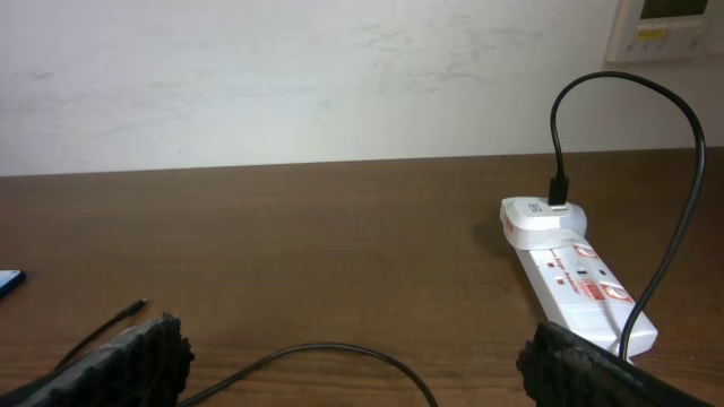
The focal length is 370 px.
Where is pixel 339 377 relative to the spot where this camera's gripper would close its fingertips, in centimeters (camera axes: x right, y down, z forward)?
(-1.4, 9.7, 18.2)

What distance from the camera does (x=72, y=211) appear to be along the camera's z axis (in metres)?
0.54

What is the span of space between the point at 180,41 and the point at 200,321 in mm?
433

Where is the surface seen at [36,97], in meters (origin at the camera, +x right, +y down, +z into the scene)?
(-0.535, -0.174, 0.604)

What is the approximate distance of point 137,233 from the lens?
0.47m

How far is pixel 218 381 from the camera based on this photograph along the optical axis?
27.9 centimetres

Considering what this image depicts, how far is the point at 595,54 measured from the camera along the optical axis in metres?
0.53

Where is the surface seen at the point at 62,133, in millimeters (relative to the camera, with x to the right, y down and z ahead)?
(-517, -120, 634)

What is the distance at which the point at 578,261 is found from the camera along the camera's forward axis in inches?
13.03

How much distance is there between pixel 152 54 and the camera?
562mm

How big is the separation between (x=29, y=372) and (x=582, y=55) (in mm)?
733

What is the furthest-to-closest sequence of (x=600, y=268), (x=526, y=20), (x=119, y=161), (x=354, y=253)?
(x=119, y=161) → (x=526, y=20) → (x=354, y=253) → (x=600, y=268)

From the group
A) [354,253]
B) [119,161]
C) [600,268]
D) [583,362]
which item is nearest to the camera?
[583,362]

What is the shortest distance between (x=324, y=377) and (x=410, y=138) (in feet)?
1.40

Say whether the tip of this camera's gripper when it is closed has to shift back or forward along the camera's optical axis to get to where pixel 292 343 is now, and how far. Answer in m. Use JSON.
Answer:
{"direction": "forward", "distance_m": 0.212}

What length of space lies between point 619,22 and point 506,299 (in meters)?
0.44

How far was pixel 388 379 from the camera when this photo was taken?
0.27 m

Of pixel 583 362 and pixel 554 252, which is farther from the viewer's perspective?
pixel 554 252

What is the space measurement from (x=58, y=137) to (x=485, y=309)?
74.2cm

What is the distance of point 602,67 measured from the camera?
1.776 ft

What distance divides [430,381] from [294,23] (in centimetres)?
49.5

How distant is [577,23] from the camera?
51.4 cm

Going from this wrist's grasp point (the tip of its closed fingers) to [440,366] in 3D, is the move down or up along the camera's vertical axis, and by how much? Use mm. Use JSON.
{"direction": "down", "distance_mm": 91}

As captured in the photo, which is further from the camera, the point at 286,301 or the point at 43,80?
the point at 43,80

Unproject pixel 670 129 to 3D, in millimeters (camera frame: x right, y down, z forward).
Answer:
(500, -117, 584)

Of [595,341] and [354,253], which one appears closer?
[595,341]

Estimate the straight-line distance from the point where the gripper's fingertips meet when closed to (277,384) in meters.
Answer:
0.21
